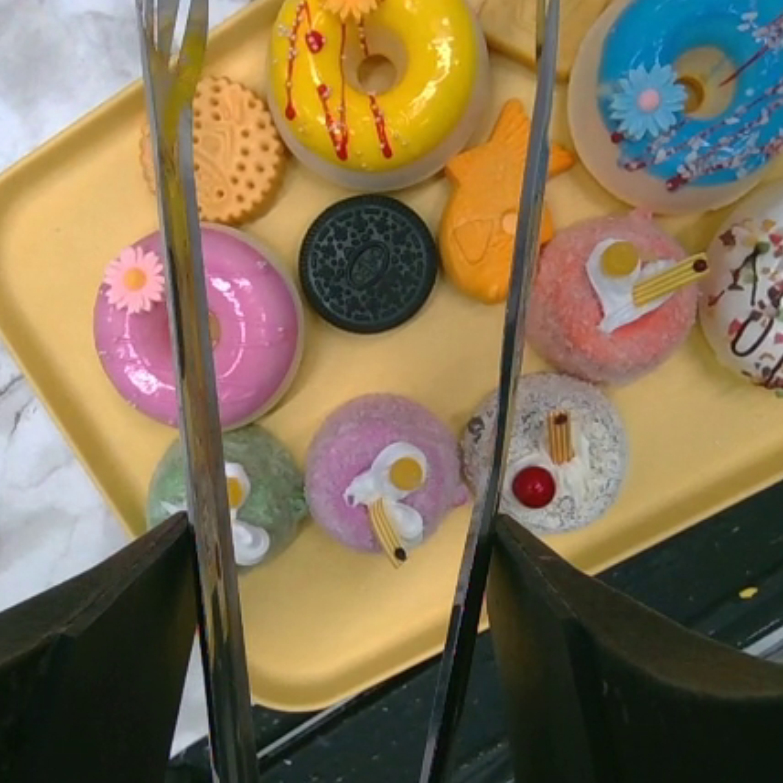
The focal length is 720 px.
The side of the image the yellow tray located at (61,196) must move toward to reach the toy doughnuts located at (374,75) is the right.
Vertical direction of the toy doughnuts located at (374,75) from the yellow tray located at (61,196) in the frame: up
